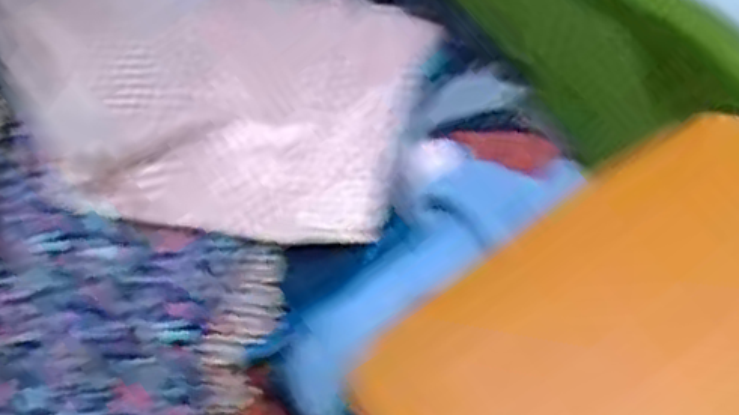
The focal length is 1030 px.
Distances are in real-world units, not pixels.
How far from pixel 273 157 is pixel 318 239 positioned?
0.321ft

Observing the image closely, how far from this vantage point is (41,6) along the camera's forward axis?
3.865ft

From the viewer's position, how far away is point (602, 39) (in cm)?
151.3

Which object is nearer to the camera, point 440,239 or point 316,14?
point 440,239

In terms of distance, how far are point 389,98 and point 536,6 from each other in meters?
0.53

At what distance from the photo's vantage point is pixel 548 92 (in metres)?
1.58

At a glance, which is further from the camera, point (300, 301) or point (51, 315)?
point (51, 315)

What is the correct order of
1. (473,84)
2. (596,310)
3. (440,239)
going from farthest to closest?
(473,84) > (440,239) > (596,310)

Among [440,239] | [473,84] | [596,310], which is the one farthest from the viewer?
[473,84]

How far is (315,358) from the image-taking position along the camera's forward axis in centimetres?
103.0

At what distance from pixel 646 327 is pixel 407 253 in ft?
0.90

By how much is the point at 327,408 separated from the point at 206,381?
127 mm

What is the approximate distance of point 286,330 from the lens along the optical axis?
1036 mm

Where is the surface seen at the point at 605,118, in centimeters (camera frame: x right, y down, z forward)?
(35.3, -13.4, 156.2)

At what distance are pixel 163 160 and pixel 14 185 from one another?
0.613 ft

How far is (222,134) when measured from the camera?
3.464 ft

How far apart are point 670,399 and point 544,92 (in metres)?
0.84

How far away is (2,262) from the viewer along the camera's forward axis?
115.8 cm

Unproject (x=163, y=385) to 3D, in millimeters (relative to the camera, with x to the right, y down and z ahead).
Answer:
(-215, 185, 1074)

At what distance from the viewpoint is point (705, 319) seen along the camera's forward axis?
0.77 metres

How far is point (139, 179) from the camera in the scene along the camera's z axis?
108.5 centimetres

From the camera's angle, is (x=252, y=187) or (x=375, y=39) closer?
(x=252, y=187)

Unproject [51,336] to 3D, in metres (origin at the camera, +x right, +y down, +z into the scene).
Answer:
(-0.352, 0.143, 1.137)
